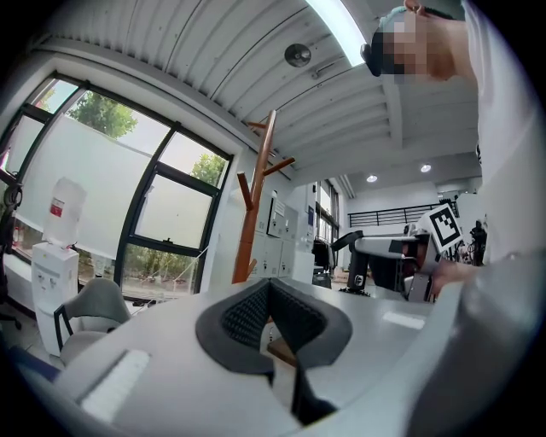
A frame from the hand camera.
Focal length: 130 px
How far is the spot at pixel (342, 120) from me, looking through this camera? Its depth is about 140.8 centimetres.
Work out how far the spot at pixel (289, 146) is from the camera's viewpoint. Estimated at 205.1 centimetres.
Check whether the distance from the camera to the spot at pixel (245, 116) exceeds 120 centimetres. Yes.
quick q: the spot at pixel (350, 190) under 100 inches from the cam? No.
